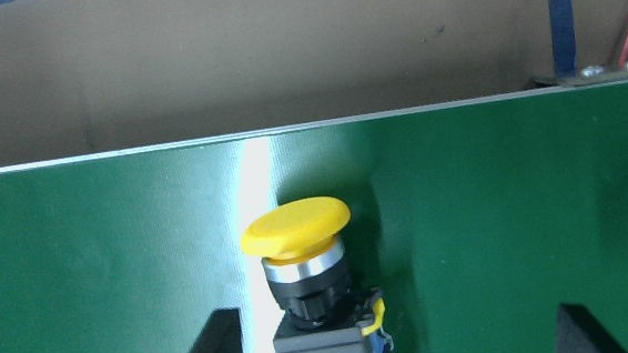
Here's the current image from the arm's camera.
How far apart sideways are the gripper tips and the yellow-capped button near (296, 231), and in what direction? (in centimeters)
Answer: 3.2 centimeters left.
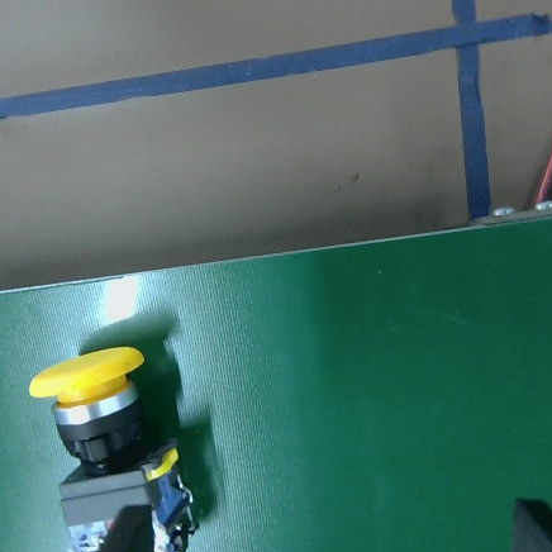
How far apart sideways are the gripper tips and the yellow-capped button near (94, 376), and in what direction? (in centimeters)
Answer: 7.9 centimeters left.
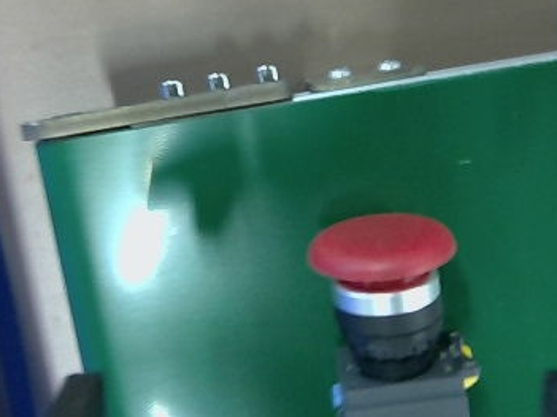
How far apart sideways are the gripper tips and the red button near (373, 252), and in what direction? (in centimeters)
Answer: 1.6 centimeters right.
